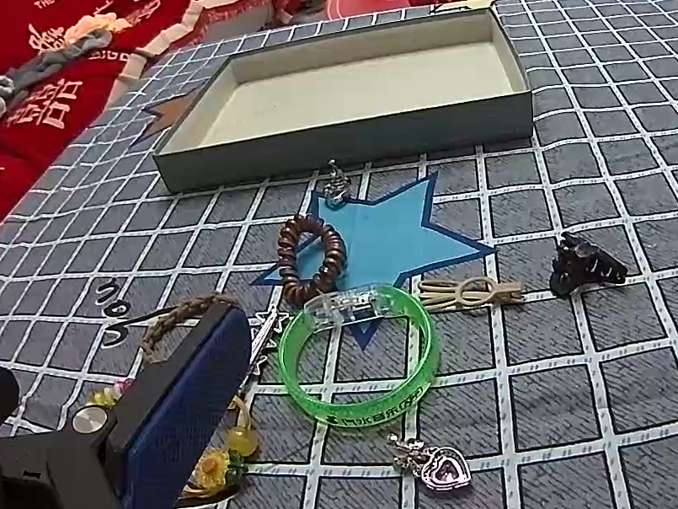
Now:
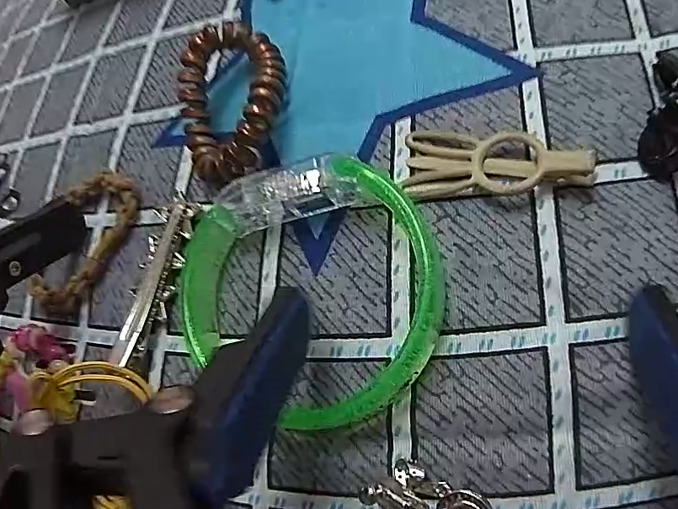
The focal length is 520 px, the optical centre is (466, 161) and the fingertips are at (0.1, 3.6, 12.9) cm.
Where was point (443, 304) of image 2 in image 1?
[438, 361]
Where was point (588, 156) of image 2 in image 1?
[519, 285]
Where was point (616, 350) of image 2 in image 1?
[536, 376]
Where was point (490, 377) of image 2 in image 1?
[464, 395]
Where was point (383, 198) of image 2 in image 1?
[406, 305]
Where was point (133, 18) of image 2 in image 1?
[227, 209]
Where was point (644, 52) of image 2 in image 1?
[557, 236]
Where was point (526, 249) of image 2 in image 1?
[485, 334]
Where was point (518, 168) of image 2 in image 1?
[481, 294]
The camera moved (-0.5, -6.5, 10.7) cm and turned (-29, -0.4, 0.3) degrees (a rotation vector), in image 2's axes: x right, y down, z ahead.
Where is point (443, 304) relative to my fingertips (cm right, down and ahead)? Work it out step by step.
Same point in image 1: (438, 361)
Lens distortion: small
Without the rotation = (438, 361) rotated by (29, 0.4, -0.3) degrees = (444, 88)
Disparity in y = 88 - 304 = -216 px
Pixels from centre = 88 - 161 = -73 px
Depth = (focal length * move down - pixels from centre * move ahead) / disparity = (520 * (-6.5) - (-73) * 10.7) / (-216) = (-3380 - (-781.1)) / (-216) = -2598.9 / (-216) = 12.0 cm
Right of the camera = (x - centre x) * depth / focal length = (443 - 466) * 12.0 / 520 = -0.5 cm
Down from the camera = (y - centre y) * depth / focal length = (304 - 161) * 12.0 / 520 = 3.3 cm
From the fingertips = (right, down, depth) - fingertips = (-0.5, 3.3, 12.0) - (0.1, 3.6, 12.9) = (-0.6, -0.3, -0.9) cm
Between the fingers? yes
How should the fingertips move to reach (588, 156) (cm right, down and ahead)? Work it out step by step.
Same point in image 1: (519, 285)
Lens distortion: small
Without the rotation = (519, 285) rotated by (29, 0.4, -0.3) degrees = (523, 16)
Disparity in y = 16 - 156 = -140 px
Pixels from centre = 16 - 161 = -145 px
Depth = (focal length * move down - pixels from centre * move ahead) / disparity = (520 * (-6.5) - (-145) * 10.7) / (-140) = (-3380 - (-1551.5)) / (-140) = -1828.5 / (-140) = 13.1 cm
Right of the camera = (x - centre x) * depth / focal length = (588 - 466) * 13.1 / 520 = 3.1 cm
Down from the camera = (y - centre y) * depth / focal length = (156 - 161) * 13.1 / 520 = -0.1 cm
From the fingertips = (right, down, depth) - fingertips = (3.1, -0.1, 13.1) - (0.1, 3.6, 12.9) = (3.0, -3.7, 0.2) cm
Between the fingers? no
